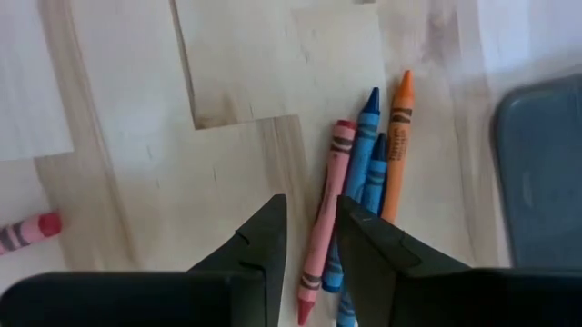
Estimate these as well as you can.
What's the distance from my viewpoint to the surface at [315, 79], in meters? 0.129 meters
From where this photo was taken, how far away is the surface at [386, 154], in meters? 0.135 meters
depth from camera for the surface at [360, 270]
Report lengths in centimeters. 8.1 centimeters
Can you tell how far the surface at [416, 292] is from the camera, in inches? 2.2 inches
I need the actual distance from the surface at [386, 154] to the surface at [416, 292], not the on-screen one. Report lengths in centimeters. 8.7 centimeters
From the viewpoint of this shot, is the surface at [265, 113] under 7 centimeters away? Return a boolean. false
